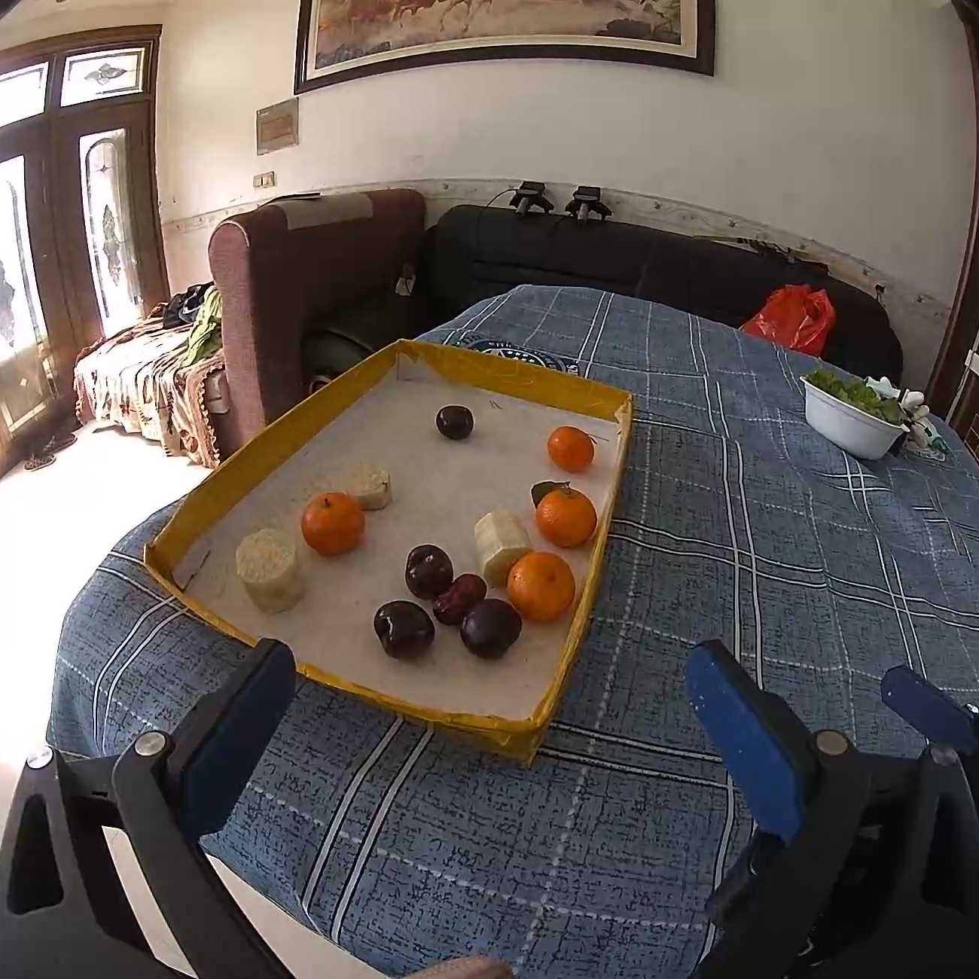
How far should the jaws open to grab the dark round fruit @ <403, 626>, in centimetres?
2.6 centimetres, roughly.
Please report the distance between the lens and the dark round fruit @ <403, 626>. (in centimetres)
About 20.7 centimetres.
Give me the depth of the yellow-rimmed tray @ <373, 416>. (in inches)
About 14.9 inches from the camera.
